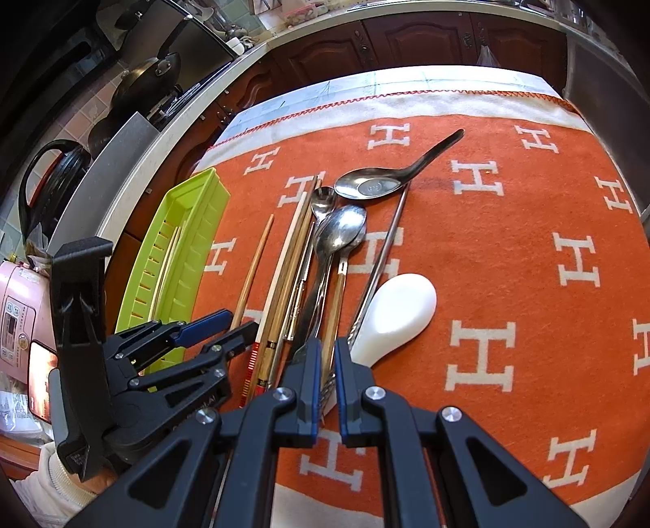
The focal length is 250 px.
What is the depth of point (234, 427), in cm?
6.6
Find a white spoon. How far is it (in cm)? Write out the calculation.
Location: (402, 307)
Endpoints: (367, 310), (420, 332)
Span in the image = sqrt((420 - 367)^2 + (332 - 310)^2) = 57 px
True span: about 3.6 cm
Distance from the camera = focal length * true span / span in the image = 250 * 3.6 / 57 = 15.8 cm
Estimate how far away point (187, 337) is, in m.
0.167
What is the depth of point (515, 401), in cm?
10.6
